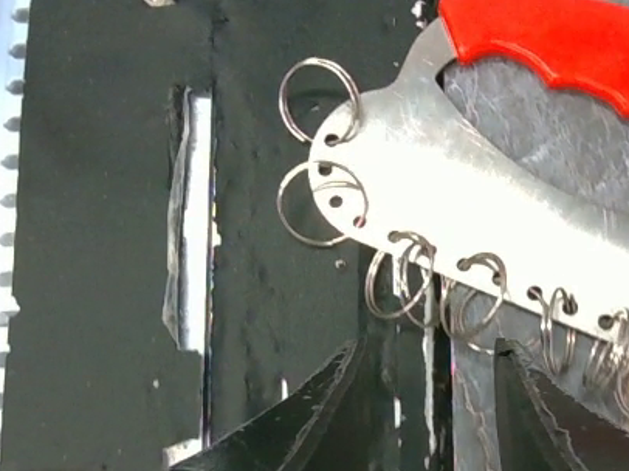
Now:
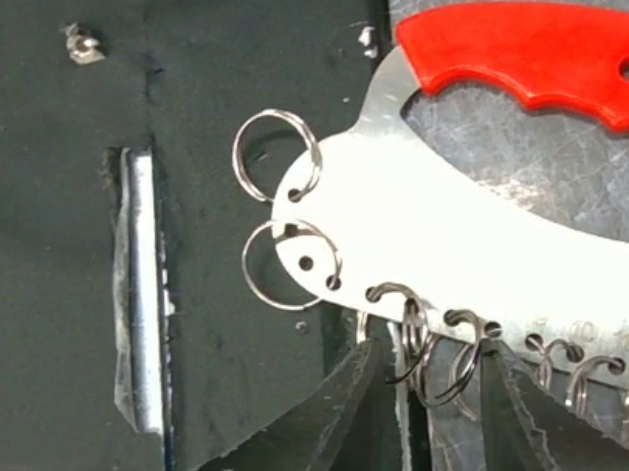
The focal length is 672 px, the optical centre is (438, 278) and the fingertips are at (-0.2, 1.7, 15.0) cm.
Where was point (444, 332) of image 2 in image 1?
[457, 278]
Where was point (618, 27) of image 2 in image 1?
out of view
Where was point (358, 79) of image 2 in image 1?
[406, 46]
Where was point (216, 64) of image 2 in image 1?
[278, 20]
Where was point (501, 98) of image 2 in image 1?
[533, 75]
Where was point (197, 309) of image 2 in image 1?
[242, 241]
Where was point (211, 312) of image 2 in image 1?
[255, 245]
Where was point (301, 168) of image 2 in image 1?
[341, 116]
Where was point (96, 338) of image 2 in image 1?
[147, 260]
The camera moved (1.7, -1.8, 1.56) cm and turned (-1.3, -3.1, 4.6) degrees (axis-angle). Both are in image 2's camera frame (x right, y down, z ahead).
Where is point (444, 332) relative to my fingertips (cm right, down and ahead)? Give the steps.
Same point in image 1: (457, 278)
Lens distortion: small
Corrected for the turn = (457, 278) rotated by (1.3, 3.1, -4.6) degrees = (493, 260)
Shift in y = 260 - 332 = -72 px
Pixels from centre = 260 - 278 = -18 px
Depth = (focal length * move down - pixels from centre * move ahead) / shift = (672 * (-1.8) - (-18) * 1.56) / (-72) = (-1209.6 - (-28.08)) / (-72) = -1181.52 / (-72) = 16.4 cm
Right of the camera = (x - centre x) * depth / focal length = (444 - 438) * 16.4 / 672 = 0.1 cm
Down from the camera = (y - centre y) * depth / focal length = (332 - 278) * 16.4 / 672 = 1.3 cm
Offset = (right, down, depth) - fingertips = (0.1, 1.3, 16.4) - (-0.2, 1.7, 15.0) = (0.3, -0.4, 1.4) cm
Would the fingertips close on that exact spot? maybe
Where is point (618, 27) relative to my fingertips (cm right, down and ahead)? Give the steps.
Same point in image 1: out of view, so can't triangulate
Depth: about 16.4 cm
Right of the camera = (x - centre x) * depth / focal length = (618 - 438) * 16.4 / 672 = 4.4 cm
Down from the camera = (y - centre y) * depth / focal length = (27 - 278) * 16.4 / 672 = -6.1 cm
Offset = (right, down, depth) - fingertips = (4.4, -6.1, 16.4) - (-0.2, 1.7, 15.0) = (4.6, -7.8, 1.4) cm
Would the fingertips close on that exact spot? no
